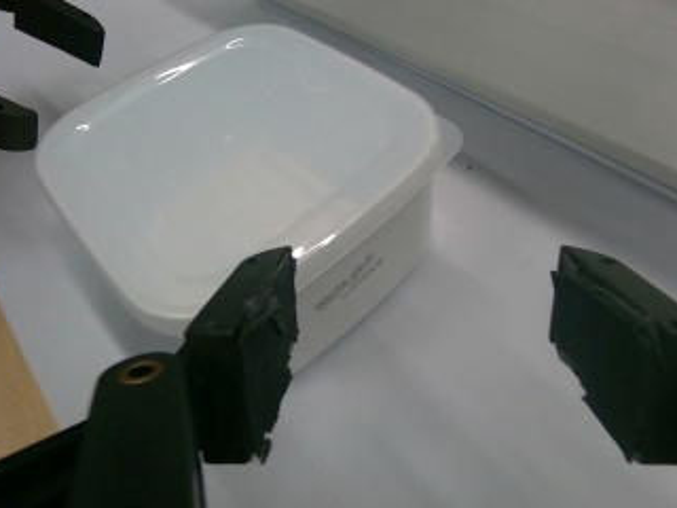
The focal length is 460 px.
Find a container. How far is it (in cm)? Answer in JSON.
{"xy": [257, 149], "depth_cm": 16.2}
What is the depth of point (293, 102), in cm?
16.8
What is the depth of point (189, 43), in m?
0.320
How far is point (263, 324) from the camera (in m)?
0.076
